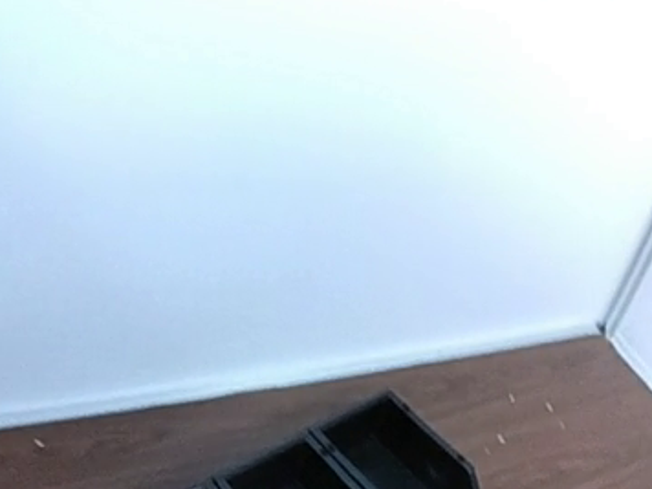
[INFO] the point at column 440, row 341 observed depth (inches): 36
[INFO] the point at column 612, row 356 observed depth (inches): 37
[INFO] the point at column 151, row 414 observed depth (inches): 29
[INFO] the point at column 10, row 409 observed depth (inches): 27
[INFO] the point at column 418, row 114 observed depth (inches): 27
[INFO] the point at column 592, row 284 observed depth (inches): 38
